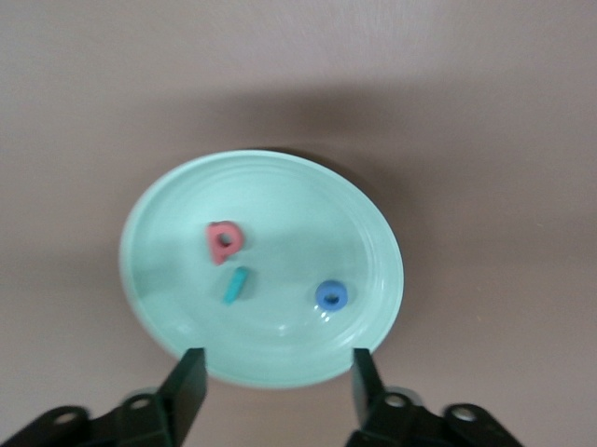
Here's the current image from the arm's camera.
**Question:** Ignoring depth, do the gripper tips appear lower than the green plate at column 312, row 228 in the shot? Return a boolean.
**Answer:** True

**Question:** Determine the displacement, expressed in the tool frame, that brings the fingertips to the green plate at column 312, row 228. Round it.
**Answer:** 2 centimeters to the right, then 5 centimeters up, then 10 centimeters forward

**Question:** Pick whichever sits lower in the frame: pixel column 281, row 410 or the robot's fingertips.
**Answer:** Pixel column 281, row 410

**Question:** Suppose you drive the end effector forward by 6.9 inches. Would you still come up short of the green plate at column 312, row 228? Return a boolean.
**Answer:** False

